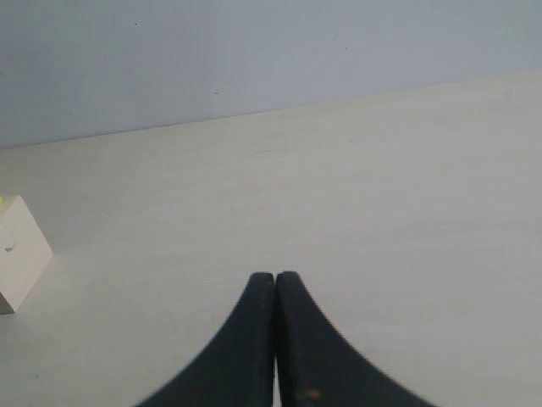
(1) Depth ordering question: pixel [88, 252] in front of pixel [364, 250] relative to the camera?
Solution: no
(2) Depth order question: does pixel [177, 132] come after pixel [522, 253] going away from the camera?
Solution: yes
(3) How far is pixel [289, 17] away from the large pale cube at [21, 251]? Don't use digits.
Solution: forty-six centimetres
(4) Could you estimate how far the large pale cube at [21, 251] is from the camera? Don't use digits.
Solution: forty centimetres
(5) distance camera pixel [289, 17]
Don't use digits.
Solution: sixty-one centimetres
(6) how far away is pixel [157, 283] from the camera in this shot
Don't use digits.
Solution: thirty-nine centimetres
(7) How far from the camera would you say pixel [312, 221] is? Don't use digits.
Solution: forty-three centimetres
